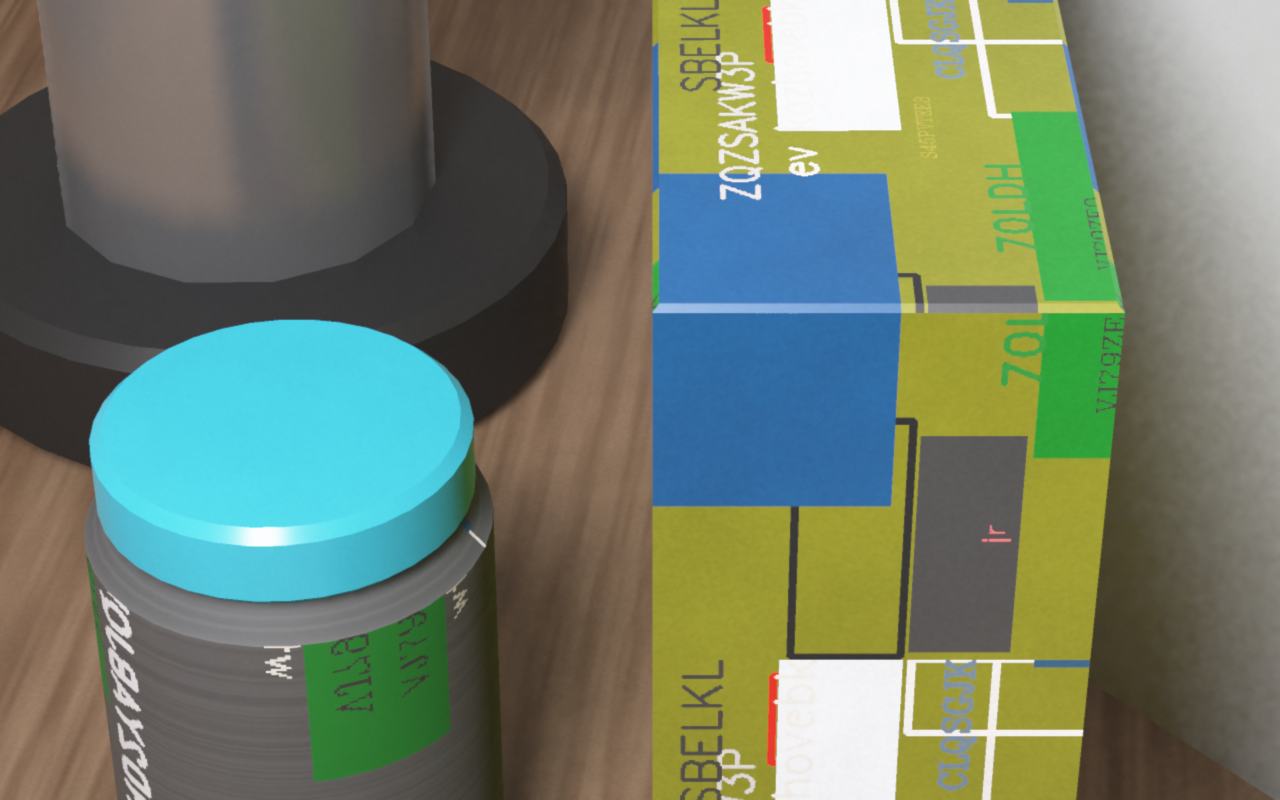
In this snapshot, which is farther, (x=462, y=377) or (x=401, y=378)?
(x=462, y=377)

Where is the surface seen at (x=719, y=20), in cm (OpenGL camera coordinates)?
(1.1, 5.1, -43.1)

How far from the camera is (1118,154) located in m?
0.572

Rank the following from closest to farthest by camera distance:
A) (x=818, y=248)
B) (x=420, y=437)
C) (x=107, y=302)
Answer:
(x=818, y=248) < (x=420, y=437) < (x=107, y=302)

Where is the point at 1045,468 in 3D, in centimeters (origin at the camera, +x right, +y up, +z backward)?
(4.9, -0.8, -38.7)

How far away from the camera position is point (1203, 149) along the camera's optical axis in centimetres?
55.6

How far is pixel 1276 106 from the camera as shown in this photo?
539 mm

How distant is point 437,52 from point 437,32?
11mm

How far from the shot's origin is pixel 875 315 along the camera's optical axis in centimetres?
37.4

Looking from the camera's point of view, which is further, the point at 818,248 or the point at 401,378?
the point at 401,378

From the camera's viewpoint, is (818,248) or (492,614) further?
(492,614)

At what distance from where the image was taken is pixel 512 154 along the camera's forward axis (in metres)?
0.735

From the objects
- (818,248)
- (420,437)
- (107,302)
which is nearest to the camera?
(818,248)

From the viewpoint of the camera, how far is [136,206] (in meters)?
0.686

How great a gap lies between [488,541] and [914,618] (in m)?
0.144

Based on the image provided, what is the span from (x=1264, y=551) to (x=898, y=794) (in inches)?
7.33

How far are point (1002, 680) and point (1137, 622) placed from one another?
21.9cm

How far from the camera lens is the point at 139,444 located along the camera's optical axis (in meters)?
0.519

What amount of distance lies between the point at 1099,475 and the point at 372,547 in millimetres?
154

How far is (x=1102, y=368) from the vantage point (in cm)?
37.8

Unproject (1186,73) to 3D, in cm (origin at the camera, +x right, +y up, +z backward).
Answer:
(9.4, 5.6, -55.2)

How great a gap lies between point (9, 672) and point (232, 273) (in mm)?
103

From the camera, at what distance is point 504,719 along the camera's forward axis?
628 millimetres
